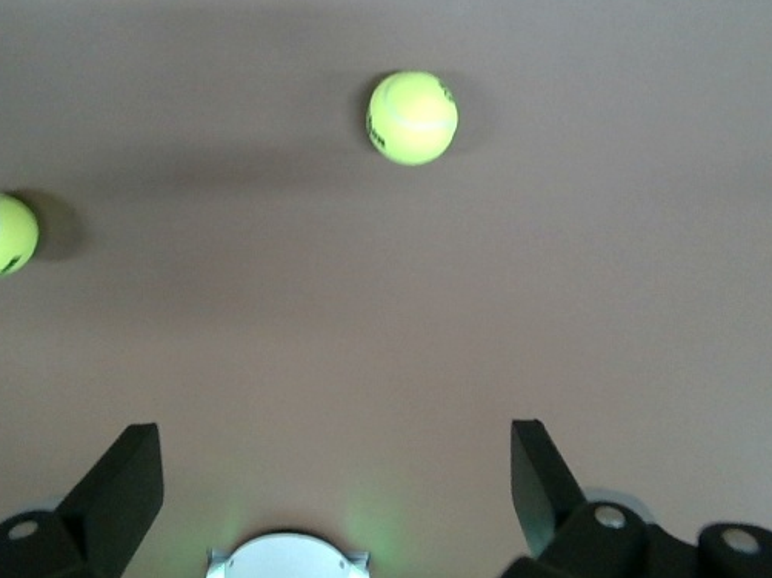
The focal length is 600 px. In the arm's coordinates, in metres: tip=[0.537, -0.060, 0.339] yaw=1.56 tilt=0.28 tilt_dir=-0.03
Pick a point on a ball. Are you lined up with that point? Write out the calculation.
Ball: at (411, 122)
Going straight down, the gripper lands at: (359, 123)
Offset right in the picture ≈ 0.038 m
Offset up in the picture ≈ 0.014 m
Picture right, in the arm's axes = (cos(yaw), sin(yaw)) = (cos(1.56), sin(1.56)) = (0.011, 1.000)
Picture up, in the arm's axes = (-sin(yaw), cos(yaw)) = (-1.000, 0.011)
Move = offset right × picture right + offset up × picture up = 0.038 × (0.011, 1.000) + 0.014 × (-1.000, 0.011) = (-0.014, 0.038) m
Target = tip + move = (0.537, -0.060) + (-0.014, 0.038) = (0.523, -0.022) m
Distance to move = √((-0.014)² + 0.038²) = 0.040 m
Lined up (within 0.02 m)? 0.040 ≥ 0.02, so no
